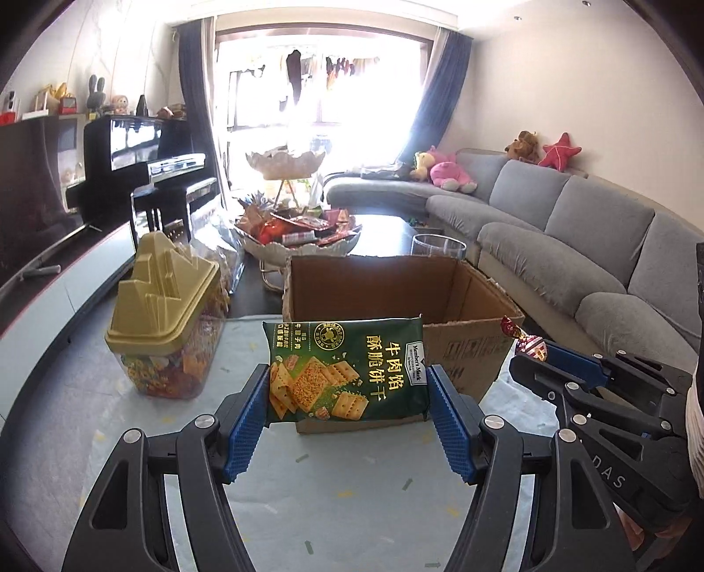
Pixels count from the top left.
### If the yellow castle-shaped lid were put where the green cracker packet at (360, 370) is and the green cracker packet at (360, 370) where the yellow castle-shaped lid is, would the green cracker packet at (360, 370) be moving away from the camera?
Yes.

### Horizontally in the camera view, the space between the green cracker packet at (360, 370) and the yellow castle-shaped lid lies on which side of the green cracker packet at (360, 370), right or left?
Left.

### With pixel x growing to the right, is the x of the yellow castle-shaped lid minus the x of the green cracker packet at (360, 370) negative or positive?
Negative.

